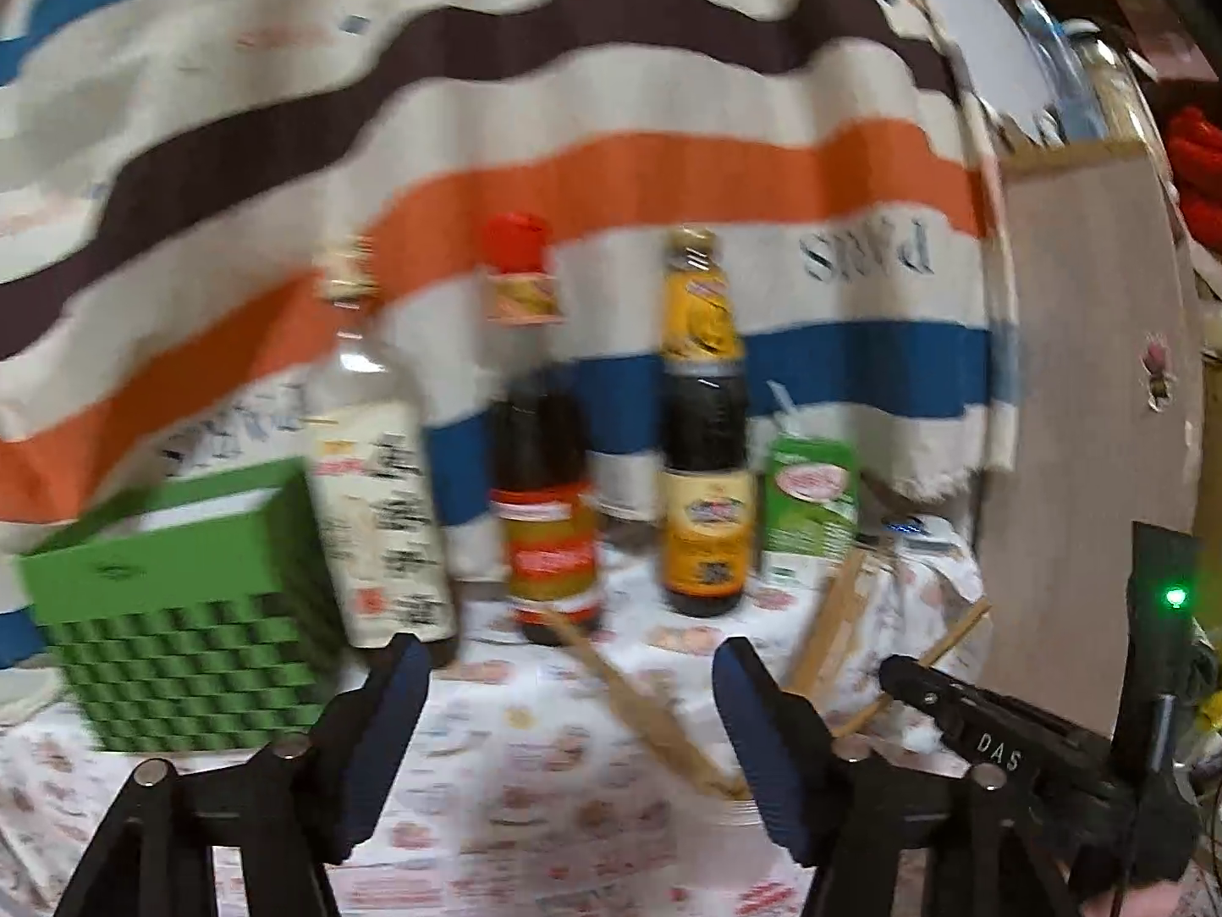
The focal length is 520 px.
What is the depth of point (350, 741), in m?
0.081
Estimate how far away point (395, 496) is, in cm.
26.9
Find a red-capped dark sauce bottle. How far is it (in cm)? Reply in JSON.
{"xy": [544, 467], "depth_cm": 29.3}
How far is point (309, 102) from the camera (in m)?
0.240
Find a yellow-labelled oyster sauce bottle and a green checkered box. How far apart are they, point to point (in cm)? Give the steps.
Yellow-labelled oyster sauce bottle: pixel (701, 450), depth ≈ 30.3 cm
Green checkered box: pixel (189, 611), depth ≈ 20.1 cm
Offset across the image ≈ 27.7 cm
Depth offset = 30.3 − 20.1 = 10.2 cm
Distance = √(offset across the image² + depth offset²) = √(27.7² + 10.2²) = 29.5 cm
